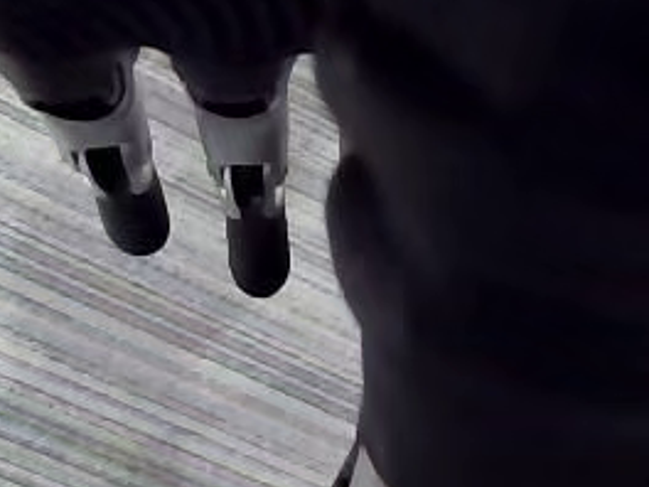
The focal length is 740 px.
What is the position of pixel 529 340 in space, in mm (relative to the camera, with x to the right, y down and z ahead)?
(19, 9, 68)

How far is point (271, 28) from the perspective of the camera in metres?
0.096

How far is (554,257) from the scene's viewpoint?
0.205 feet

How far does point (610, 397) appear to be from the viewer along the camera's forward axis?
6.9 cm

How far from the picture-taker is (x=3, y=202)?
1.915ft

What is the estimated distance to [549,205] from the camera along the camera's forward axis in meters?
0.061

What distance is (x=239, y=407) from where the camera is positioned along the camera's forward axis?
57.1cm

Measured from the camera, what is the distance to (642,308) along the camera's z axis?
6.3cm

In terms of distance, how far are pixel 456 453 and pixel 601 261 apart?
0.097 ft

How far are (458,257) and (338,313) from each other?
0.547 meters

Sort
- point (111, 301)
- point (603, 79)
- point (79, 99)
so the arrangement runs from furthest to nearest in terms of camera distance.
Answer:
1. point (111, 301)
2. point (79, 99)
3. point (603, 79)

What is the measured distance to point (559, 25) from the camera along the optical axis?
5.5 centimetres

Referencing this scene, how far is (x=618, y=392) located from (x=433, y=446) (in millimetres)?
22

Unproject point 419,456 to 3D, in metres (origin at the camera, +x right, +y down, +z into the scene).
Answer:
(0.011, 0.025, 0.083)

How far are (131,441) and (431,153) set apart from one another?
0.531m

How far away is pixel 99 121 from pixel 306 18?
71 mm

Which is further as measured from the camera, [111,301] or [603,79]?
[111,301]

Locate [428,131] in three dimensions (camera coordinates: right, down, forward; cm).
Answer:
(0.9, -0.9, 6.5)

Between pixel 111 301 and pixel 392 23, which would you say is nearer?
pixel 392 23

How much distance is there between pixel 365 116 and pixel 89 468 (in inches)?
20.93

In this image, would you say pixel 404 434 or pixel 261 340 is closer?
pixel 404 434

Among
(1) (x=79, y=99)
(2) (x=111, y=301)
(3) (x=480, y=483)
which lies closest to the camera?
(3) (x=480, y=483)

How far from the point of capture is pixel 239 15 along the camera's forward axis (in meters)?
0.095
